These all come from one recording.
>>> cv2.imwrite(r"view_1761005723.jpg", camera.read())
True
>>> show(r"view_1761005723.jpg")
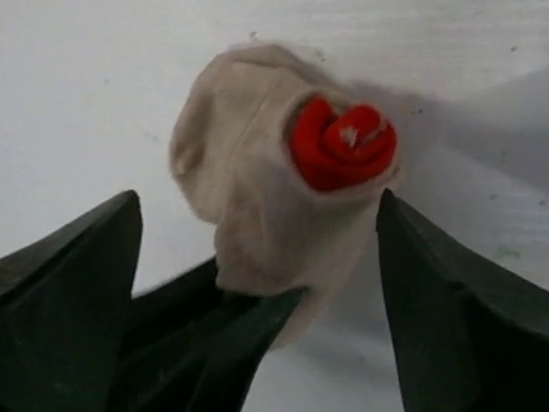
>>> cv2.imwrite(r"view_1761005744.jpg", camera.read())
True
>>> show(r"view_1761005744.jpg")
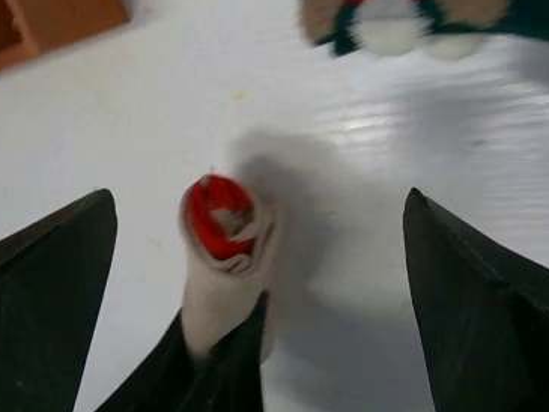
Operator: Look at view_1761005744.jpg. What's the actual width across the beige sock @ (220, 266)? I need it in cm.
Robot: 3.4
